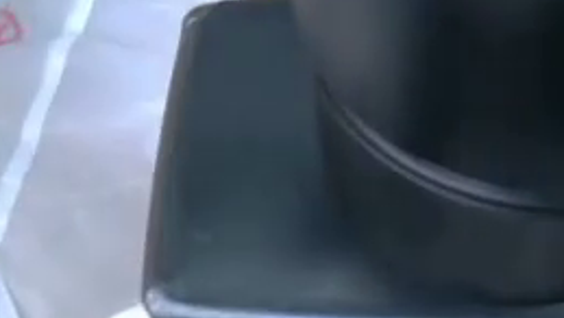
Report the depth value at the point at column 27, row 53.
Around 37.0 centimeters.
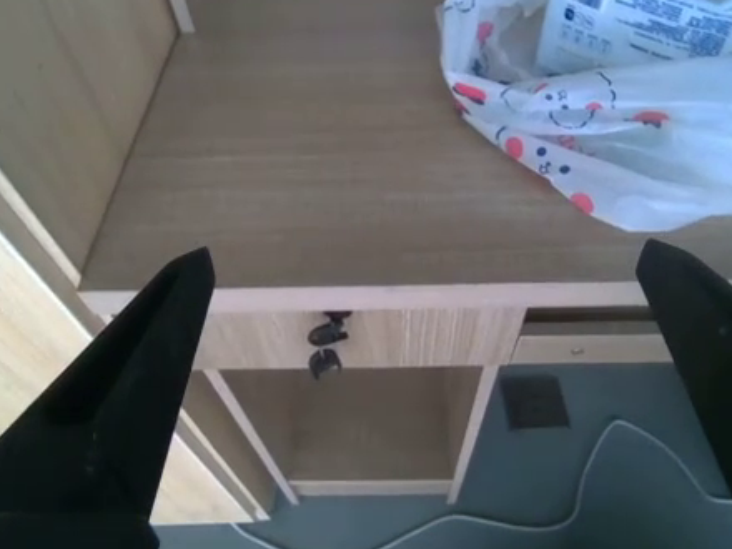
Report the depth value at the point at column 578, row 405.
Around 104.5 centimeters.
